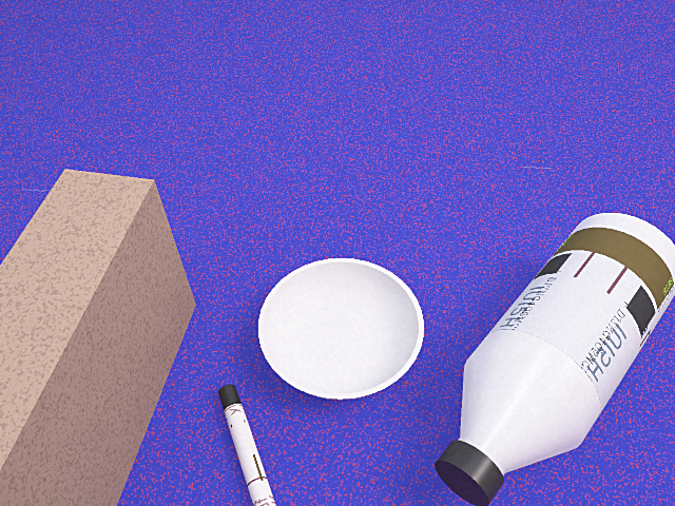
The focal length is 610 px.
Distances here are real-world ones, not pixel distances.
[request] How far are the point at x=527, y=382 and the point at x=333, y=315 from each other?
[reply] 0.135 metres
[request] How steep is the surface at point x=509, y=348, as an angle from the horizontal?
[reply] 29 degrees
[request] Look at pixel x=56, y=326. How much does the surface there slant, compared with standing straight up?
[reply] 90 degrees
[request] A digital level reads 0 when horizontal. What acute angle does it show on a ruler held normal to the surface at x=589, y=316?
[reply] 81 degrees
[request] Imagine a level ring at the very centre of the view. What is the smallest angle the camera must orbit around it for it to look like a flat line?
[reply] 51 degrees
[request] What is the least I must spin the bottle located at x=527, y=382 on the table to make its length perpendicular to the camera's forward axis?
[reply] 49 degrees
